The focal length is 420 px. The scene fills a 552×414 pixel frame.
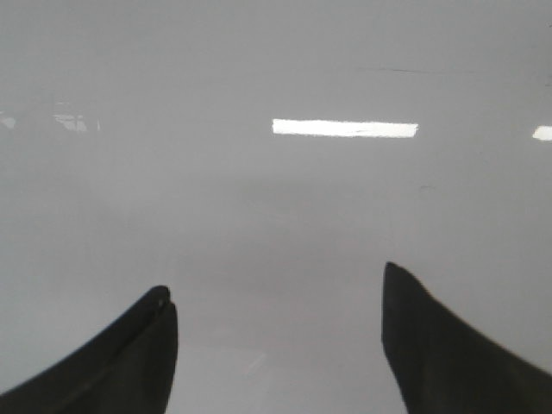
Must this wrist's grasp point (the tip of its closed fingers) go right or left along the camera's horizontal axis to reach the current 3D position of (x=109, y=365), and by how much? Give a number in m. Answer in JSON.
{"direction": "left", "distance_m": 0.032}

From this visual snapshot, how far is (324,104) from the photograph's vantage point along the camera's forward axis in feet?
1.207

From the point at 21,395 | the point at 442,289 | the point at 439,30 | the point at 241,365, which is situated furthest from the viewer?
the point at 241,365

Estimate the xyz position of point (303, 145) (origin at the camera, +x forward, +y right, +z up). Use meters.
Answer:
(0.374, 0.026, 0.046)

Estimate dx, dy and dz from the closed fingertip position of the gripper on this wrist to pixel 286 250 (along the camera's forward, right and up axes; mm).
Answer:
(270, 9, -17)

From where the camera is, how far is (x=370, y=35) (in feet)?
1.173

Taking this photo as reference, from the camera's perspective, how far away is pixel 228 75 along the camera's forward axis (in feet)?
1.225

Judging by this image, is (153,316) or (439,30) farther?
(439,30)

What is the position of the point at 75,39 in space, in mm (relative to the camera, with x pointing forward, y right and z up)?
(382, -176, 140)

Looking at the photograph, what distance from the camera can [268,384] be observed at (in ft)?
1.327

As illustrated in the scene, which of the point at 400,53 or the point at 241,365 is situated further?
the point at 241,365

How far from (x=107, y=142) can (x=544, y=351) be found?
0.431 meters

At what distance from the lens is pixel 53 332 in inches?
16.40

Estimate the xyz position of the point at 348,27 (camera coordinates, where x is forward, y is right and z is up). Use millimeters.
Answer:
(359, 63, 143)

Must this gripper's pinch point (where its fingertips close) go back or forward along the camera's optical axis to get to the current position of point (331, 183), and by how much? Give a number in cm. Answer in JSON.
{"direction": "forward", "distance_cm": 25.9}

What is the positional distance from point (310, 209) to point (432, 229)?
0.107 m

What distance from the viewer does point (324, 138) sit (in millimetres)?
371

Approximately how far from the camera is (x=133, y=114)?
1.265ft

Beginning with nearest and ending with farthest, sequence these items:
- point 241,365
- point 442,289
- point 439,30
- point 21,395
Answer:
point 21,395
point 439,30
point 442,289
point 241,365

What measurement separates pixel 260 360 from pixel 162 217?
6.40 inches

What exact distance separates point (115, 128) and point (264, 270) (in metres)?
0.188

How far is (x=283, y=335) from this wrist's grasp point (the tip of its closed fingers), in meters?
0.297

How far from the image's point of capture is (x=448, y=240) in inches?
14.60

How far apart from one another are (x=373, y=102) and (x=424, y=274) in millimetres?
157

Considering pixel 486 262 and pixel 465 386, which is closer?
pixel 465 386

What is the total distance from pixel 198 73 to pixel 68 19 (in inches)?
4.94

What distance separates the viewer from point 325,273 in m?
0.385
